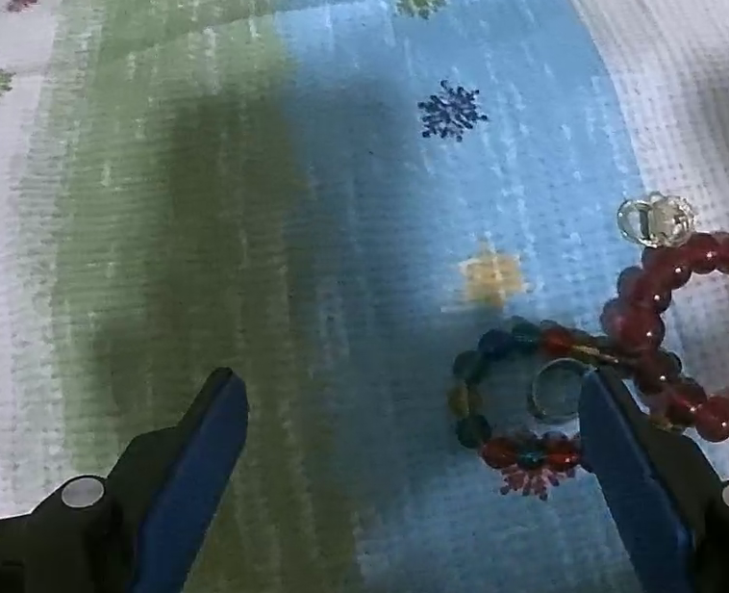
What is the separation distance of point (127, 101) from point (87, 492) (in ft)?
0.555

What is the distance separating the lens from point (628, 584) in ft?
0.478

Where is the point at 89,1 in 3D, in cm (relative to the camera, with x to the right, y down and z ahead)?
(-12.9, -13.0, 22.5)

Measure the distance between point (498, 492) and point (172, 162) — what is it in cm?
15.1

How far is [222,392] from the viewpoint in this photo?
0.368ft

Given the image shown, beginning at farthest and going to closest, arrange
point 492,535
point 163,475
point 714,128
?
point 714,128 → point 492,535 → point 163,475

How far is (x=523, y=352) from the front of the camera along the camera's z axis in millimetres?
169

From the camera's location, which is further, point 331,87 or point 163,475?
point 331,87

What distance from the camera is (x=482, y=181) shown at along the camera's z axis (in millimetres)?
184

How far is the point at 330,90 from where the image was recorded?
0.200m

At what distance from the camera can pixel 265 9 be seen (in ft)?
0.702

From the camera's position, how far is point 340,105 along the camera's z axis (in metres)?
0.198

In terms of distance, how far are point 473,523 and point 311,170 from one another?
0.397 ft

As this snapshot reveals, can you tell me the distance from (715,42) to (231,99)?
0.190 meters

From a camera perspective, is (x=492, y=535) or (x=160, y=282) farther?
(x=160, y=282)

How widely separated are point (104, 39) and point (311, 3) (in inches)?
3.59

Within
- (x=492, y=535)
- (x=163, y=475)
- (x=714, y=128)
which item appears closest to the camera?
(x=163, y=475)

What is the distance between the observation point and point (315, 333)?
0.575 feet

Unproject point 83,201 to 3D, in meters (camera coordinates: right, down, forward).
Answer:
(-0.102, -0.031, 0.193)

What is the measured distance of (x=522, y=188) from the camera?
0.182 meters

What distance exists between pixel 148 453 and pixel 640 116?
18.3 cm

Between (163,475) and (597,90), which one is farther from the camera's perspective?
(597,90)

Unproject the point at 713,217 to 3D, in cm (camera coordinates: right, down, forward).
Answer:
(11.5, -2.4, 17.1)
